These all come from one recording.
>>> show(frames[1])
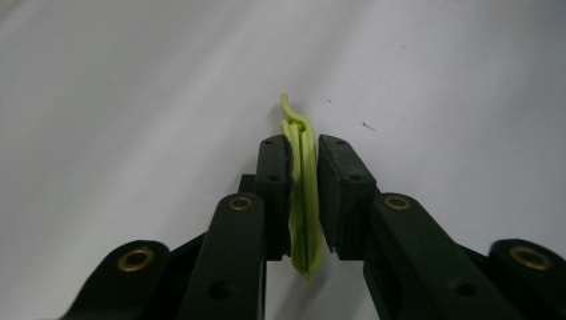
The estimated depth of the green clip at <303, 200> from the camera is 3.7 in.
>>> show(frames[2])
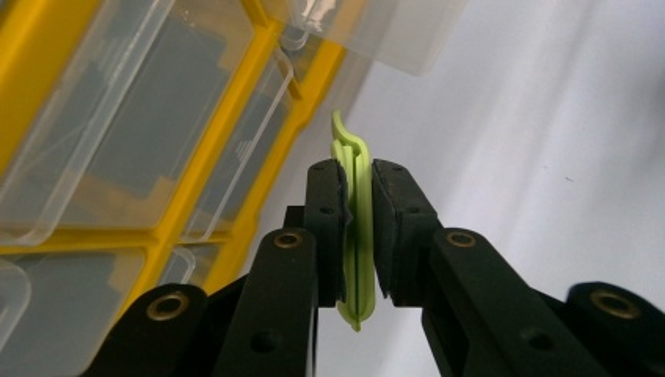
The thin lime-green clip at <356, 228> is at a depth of 3.8 in.
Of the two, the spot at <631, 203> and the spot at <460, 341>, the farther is the spot at <631, 203>.
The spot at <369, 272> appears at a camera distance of 3.7 in.
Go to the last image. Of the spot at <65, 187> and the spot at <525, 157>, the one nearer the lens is the spot at <65, 187>.
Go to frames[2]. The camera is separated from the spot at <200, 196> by 7.1 in.
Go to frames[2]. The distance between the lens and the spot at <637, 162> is 10.3 in.
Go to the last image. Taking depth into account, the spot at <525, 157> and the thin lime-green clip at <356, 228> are 9.1 in apart.
